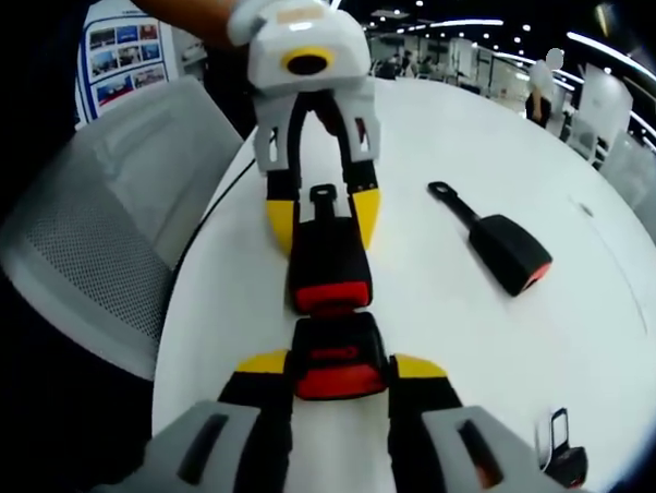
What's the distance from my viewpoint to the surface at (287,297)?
6.4 in.
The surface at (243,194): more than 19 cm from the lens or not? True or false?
True.
